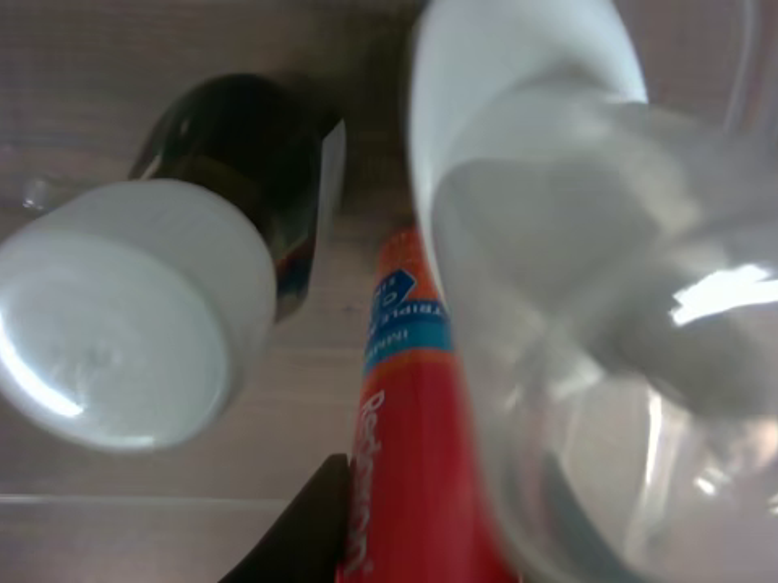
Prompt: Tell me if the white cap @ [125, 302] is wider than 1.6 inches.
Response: no

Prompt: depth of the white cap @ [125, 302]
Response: It's 0.056 meters away.

